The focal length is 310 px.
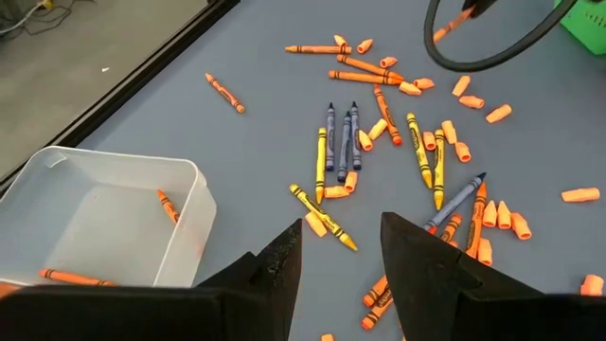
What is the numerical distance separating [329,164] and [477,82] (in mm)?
207

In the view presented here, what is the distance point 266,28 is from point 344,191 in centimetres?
30.0

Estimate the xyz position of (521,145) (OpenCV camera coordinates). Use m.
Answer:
(0.223, -0.029, 0.315)

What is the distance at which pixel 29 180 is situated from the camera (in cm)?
30.5

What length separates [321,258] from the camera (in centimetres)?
28.5

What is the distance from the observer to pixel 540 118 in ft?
1.075

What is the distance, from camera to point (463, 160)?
311 millimetres

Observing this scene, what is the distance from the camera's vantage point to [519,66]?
36.6 cm

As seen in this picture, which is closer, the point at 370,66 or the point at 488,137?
the point at 488,137

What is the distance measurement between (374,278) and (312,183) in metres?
0.112

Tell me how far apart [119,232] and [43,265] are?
0.272 feet

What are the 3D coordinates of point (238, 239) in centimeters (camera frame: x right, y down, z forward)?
(-6.7, 6.5, 30.5)

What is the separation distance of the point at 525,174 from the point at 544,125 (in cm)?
6.9

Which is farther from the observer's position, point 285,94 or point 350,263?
point 285,94

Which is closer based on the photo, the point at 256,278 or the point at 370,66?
the point at 256,278

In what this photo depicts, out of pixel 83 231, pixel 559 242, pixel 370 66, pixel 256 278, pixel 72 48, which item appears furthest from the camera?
pixel 72 48

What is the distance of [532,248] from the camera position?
10.46 inches

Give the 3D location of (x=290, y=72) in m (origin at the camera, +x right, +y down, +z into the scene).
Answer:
(-0.021, -0.135, 0.410)

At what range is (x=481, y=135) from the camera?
327 millimetres

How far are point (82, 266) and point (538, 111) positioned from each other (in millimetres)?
510

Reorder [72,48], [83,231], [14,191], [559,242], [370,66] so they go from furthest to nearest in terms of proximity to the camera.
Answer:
[72,48] → [370,66] → [83,231] → [14,191] → [559,242]

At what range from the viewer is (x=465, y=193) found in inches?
11.53

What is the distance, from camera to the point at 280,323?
0.065 metres
